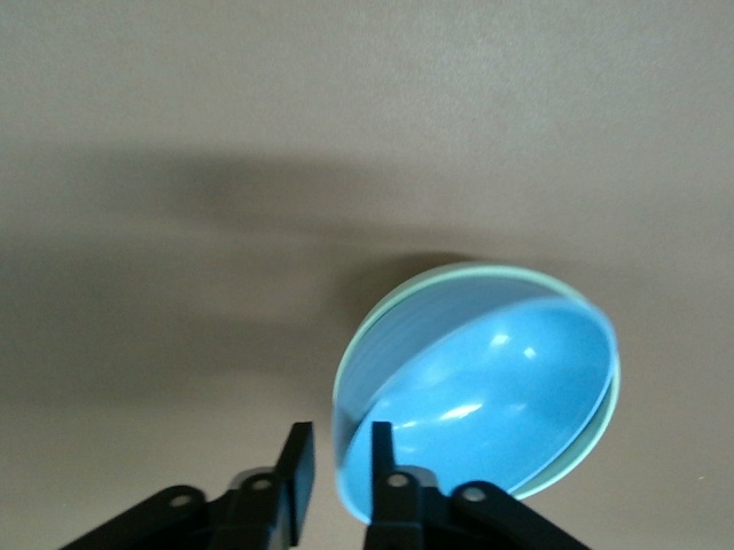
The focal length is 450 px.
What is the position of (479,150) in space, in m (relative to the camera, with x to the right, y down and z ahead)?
(0.055, -0.065, 0.221)

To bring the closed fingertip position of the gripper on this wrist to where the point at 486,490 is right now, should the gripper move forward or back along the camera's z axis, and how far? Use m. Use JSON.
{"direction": "back", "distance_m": 0.055}

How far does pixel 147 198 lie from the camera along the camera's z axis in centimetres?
22.4

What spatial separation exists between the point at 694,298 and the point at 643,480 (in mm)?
138

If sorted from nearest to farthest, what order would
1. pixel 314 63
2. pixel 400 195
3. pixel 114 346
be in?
pixel 314 63 → pixel 400 195 → pixel 114 346

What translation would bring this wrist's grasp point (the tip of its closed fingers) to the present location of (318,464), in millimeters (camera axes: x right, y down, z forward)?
(-24, 58, 125)

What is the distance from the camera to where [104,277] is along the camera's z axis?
0.24 m

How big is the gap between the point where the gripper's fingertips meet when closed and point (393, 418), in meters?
0.07

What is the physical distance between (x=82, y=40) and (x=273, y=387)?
0.20 m

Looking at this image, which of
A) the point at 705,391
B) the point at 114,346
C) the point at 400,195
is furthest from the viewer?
the point at 705,391

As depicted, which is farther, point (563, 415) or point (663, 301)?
point (663, 301)

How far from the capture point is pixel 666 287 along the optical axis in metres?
0.25

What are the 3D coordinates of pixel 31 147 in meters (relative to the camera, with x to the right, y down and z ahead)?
(-0.164, -0.064, 0.213)

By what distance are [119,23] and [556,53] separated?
19.9cm

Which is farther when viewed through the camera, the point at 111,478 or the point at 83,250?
the point at 111,478

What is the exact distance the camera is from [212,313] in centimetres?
24.8

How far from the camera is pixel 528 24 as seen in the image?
202mm

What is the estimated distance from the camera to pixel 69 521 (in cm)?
30.0

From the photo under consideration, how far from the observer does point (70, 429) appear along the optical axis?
273 mm

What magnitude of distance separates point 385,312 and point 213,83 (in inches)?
5.25

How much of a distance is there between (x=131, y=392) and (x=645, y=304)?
307mm

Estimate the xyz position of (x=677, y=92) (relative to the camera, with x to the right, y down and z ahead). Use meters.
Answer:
(0.149, -0.092, 0.215)

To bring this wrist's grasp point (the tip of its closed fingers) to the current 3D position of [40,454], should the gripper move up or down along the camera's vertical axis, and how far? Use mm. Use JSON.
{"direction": "down", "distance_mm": 48}

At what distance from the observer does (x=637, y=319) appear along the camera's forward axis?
0.26 m

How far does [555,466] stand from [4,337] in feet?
1.00

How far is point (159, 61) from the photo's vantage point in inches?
7.95

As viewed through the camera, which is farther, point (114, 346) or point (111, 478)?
point (111, 478)
